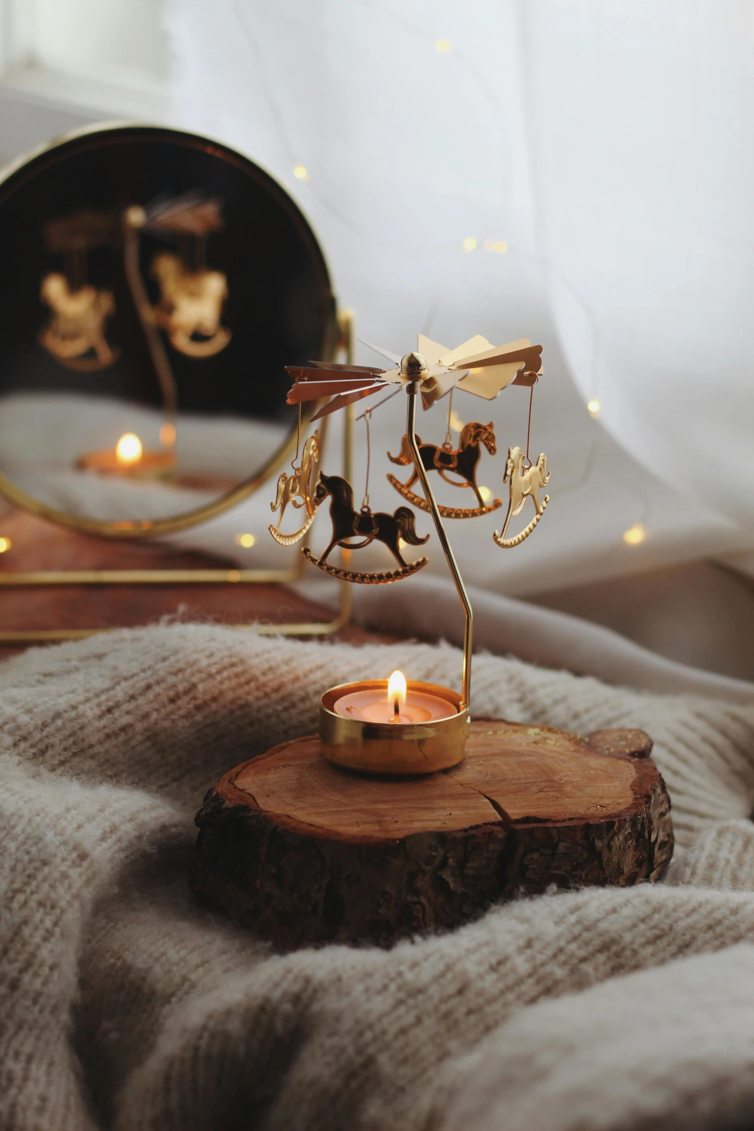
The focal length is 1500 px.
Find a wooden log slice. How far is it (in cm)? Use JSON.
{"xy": [428, 832], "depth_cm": 40.7}
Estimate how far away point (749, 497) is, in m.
0.61
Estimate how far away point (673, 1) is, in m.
0.60
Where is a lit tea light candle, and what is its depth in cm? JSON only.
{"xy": [393, 703], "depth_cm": 45.8}
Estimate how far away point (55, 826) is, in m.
0.43
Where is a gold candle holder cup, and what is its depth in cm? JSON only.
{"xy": [393, 735], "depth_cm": 43.5}
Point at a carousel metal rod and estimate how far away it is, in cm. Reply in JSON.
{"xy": [440, 535], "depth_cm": 46.1}
